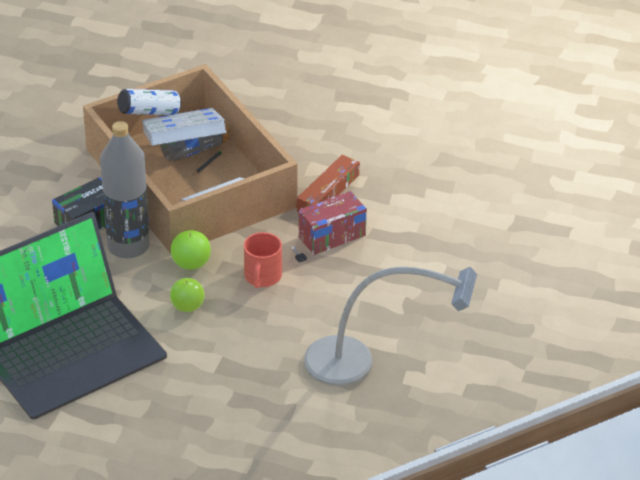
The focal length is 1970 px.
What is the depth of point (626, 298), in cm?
396.3
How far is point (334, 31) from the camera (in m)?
4.636
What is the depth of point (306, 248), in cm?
406.4
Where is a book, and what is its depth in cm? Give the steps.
Location: (183, 126)
Opposite edges: (145, 132), (223, 119)
Size in the image = sqrt((223 - 145)**2 + (132 - 119)**2) = 79 px
Physical size ~ 16.2 cm
Distance = focal length * physical size / size in the image = 1970 * 16.2 / 79 = 404.0 cm
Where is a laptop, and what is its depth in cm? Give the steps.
Location: (65, 320)
Opposite edges: (24, 240), (95, 391)
Size in the image = sqrt((95 - 24)**2 + (391 - 240)**2) = 167 px
Physical size ~ 32.7 cm
Distance = focal length * physical size / size in the image = 1970 * 32.7 / 167 = 385.7 cm
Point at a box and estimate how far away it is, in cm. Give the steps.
Location: (330, 182)
Opposite edges: (319, 177), (336, 195)
Size in the image = sqrt((336 - 319)**2 + (195 - 177)**2) = 25 px
Physical size ~ 5.3 cm
Distance = focal length * physical size / size in the image = 1970 * 5.3 / 25 = 417.6 cm
